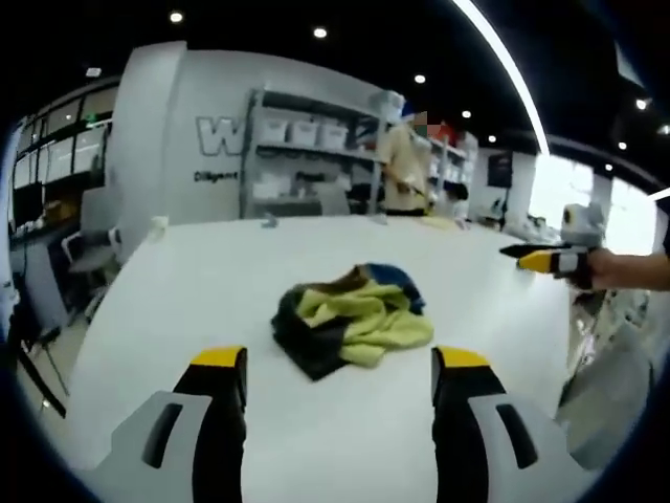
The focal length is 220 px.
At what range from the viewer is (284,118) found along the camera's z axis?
2359 millimetres

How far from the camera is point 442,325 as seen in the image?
14.86 inches

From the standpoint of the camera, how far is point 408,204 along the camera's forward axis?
162.2 centimetres

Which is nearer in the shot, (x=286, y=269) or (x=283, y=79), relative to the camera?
(x=286, y=269)

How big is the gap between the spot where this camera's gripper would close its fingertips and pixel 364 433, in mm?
156

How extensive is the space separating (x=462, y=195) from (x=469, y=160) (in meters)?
2.990

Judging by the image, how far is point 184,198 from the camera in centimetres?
203.9

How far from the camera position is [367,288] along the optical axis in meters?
0.362

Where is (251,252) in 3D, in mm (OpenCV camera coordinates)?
(-259, 4, 623)

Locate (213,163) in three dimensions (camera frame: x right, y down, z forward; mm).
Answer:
(-1446, -990, 2111)

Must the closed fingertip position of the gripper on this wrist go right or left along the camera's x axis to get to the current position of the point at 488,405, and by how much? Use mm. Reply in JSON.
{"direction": "right", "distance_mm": 56}

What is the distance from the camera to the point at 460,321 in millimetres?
389

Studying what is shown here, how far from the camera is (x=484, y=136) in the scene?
13.703 feet

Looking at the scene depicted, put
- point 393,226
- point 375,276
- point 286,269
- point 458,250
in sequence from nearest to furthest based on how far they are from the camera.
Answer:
point 375,276 < point 286,269 < point 458,250 < point 393,226

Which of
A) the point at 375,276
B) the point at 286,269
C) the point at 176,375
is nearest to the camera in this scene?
the point at 176,375

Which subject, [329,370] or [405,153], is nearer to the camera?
[329,370]

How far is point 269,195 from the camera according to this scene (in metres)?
2.060

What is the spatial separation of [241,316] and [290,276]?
0.184 m

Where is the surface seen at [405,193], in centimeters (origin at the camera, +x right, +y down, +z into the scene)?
(49.8, -43.3, 159.5)

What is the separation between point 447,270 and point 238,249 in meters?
0.648

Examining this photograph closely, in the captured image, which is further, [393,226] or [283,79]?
[283,79]

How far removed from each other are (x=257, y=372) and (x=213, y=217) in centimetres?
254.2

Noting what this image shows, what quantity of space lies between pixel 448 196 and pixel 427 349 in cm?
229.2

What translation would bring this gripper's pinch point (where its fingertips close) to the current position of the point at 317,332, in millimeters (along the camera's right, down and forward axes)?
(-28, 62, 168)

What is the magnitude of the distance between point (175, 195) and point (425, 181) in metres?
2.569

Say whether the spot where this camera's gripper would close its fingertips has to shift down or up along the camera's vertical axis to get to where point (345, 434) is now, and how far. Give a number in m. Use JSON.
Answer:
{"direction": "down", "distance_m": 0.142}

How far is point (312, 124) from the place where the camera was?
2.051 metres
